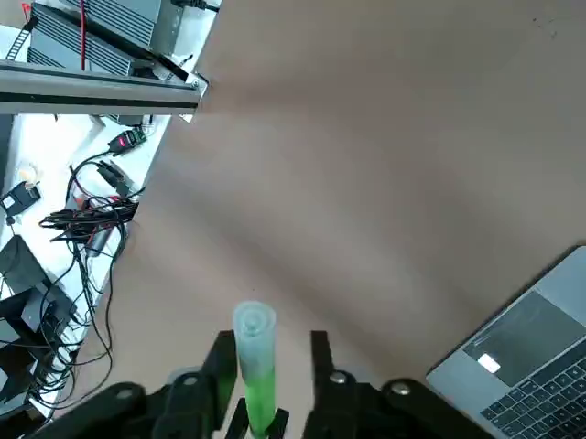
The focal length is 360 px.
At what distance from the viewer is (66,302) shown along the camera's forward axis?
3.007 feet

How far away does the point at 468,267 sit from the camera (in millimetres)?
505

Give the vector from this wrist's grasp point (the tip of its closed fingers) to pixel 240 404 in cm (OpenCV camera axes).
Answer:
(-2.0, 4.2, 2.9)

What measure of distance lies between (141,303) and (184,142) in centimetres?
40.3

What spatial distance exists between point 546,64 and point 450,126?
11.9 centimetres

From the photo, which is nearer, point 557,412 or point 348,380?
point 348,380

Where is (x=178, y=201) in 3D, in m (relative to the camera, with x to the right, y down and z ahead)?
(-0.225, -0.038, 0.685)

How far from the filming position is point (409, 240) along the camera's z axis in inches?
20.80

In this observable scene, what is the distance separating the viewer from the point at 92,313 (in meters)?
0.892

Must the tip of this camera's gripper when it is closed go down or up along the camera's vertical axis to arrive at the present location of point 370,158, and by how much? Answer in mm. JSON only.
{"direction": "up", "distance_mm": 146}

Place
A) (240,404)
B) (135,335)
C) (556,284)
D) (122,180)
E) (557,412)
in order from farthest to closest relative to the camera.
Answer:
(135,335) > (122,180) > (557,412) > (556,284) > (240,404)

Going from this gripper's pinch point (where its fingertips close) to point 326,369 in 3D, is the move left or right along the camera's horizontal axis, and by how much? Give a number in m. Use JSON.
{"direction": "right", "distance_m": 0.019}

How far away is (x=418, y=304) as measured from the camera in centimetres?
54.9

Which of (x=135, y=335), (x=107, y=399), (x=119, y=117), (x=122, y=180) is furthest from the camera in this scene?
(x=135, y=335)

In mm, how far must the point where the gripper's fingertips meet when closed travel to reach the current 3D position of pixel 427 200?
409

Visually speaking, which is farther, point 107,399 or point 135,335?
point 135,335

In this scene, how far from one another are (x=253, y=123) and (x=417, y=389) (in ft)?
1.742

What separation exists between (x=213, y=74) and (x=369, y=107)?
26.6cm

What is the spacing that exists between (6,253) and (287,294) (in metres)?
0.825

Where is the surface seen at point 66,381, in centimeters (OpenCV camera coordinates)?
(-66.6, 47.1, 102.8)

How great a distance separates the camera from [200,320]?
29.55 inches

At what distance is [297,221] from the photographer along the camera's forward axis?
595 millimetres

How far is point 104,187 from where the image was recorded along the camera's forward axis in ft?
2.488

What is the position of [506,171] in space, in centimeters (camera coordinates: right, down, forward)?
(27.4, -6.4, 45.4)

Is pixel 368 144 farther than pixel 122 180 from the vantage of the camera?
No

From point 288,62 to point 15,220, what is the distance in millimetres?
854

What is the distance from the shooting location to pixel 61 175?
80.3 centimetres
